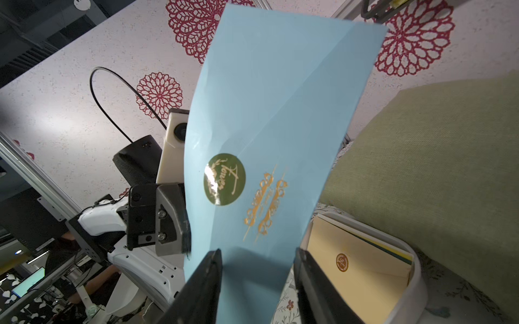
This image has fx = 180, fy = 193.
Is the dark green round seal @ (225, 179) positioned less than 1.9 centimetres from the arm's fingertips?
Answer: no
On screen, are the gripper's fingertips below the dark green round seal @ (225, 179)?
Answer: yes
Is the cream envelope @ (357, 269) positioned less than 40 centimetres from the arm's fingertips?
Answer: yes
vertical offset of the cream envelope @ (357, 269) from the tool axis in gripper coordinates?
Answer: 21.8 centimetres down
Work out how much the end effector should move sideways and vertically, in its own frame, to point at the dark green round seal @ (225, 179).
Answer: 2.0 centimetres to the left / 2.9 centimetres up
